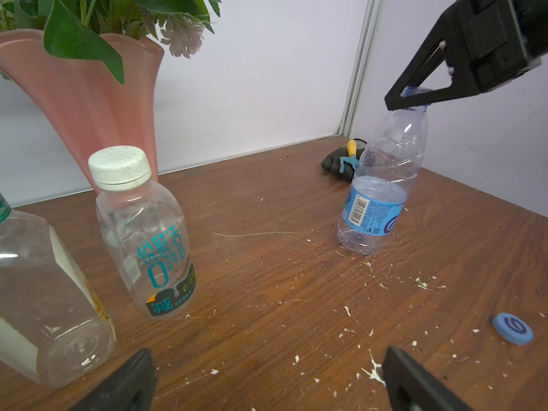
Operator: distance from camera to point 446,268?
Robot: approximately 13.5 in
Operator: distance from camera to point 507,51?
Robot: approximately 7.1 in
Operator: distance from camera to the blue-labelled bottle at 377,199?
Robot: approximately 11.8 in
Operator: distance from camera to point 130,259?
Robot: approximately 7.5 in
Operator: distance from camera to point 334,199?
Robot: approximately 18.6 in
